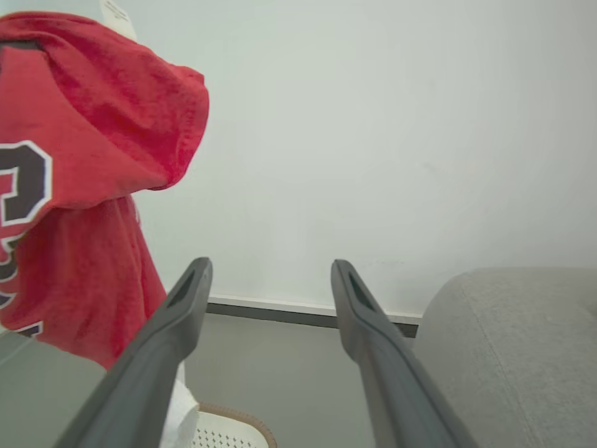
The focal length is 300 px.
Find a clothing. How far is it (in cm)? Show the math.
Location: (89, 120)
Edge pixels: (31, 336), (104, 26)
Span in the image = sqrt((104 - 31)^2 + (336 - 26)^2) = 318 px
Real span: about 20.3 cm
Distance = focal length * real span / span in the image = 300 * 20.3 / 318 = 19.2 cm
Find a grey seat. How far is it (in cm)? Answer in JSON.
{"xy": [551, 374], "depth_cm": 26.6}
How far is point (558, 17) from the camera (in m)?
0.466
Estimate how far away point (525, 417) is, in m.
0.249
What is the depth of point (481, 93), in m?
0.541
